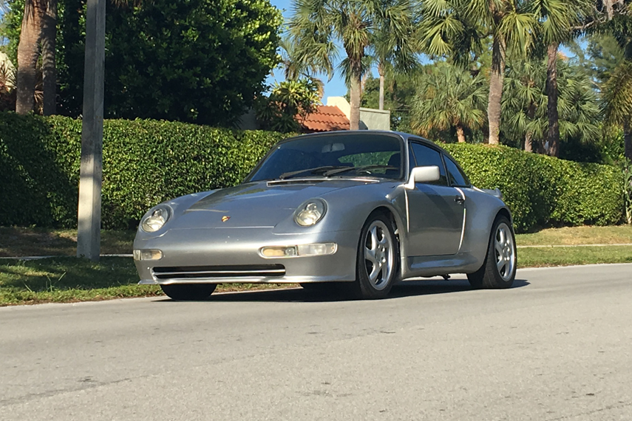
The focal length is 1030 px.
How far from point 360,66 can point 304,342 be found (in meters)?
24.3

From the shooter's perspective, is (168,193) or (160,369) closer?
(160,369)

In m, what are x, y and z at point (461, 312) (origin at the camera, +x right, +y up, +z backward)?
(1.18, -0.82, -8.30)

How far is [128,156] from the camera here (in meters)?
19.8

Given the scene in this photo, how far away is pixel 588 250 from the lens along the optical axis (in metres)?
21.8

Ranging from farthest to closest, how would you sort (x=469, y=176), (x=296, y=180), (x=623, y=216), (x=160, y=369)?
(x=623, y=216) → (x=469, y=176) → (x=296, y=180) → (x=160, y=369)

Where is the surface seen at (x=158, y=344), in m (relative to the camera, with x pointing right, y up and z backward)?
(-0.97, -0.83, -6.36)

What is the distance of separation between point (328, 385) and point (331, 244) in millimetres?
3411

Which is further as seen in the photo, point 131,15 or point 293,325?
point 131,15

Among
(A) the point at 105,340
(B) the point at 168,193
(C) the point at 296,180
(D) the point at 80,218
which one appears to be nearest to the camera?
(A) the point at 105,340

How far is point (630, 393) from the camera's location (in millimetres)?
5084

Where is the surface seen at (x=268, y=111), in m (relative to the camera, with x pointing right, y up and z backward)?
(-1.39, 2.92, -30.20)

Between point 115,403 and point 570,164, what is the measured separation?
92.3ft

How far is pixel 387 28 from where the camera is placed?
29.9 m

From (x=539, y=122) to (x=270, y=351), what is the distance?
4424 centimetres

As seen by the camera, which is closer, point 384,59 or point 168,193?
point 168,193

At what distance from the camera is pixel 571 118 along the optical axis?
1929 inches

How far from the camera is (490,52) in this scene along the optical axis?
68884 mm

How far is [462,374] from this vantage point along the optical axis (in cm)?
546

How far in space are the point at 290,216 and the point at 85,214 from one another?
6.03 meters

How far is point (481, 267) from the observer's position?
10815 mm

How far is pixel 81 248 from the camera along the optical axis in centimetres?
1389

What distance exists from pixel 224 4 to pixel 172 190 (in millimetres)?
8270
